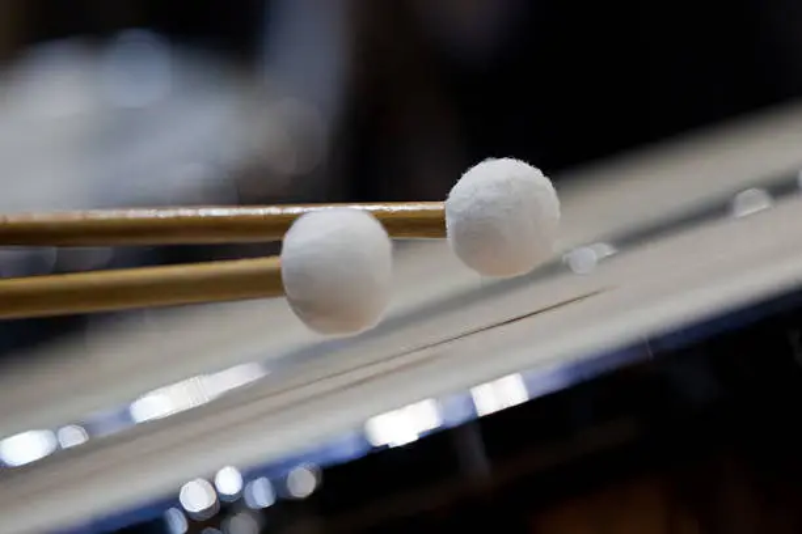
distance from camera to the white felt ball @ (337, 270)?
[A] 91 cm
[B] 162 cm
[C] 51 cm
C
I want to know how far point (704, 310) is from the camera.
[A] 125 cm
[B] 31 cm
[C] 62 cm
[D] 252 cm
C
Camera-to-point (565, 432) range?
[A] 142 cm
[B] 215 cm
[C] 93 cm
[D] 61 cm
D
